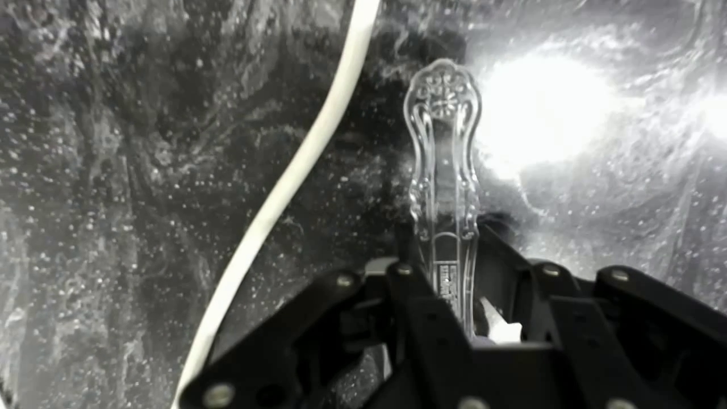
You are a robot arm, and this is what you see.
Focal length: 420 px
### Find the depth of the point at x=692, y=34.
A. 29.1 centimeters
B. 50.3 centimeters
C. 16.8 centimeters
C.

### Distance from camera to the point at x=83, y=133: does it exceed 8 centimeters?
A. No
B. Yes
B.

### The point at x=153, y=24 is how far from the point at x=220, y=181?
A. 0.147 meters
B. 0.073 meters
B.

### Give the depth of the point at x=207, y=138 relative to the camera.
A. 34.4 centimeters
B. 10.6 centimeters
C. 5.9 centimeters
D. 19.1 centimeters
D.

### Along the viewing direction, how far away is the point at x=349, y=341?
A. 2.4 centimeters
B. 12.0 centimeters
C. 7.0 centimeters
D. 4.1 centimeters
B.

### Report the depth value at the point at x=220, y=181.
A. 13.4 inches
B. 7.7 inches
B.

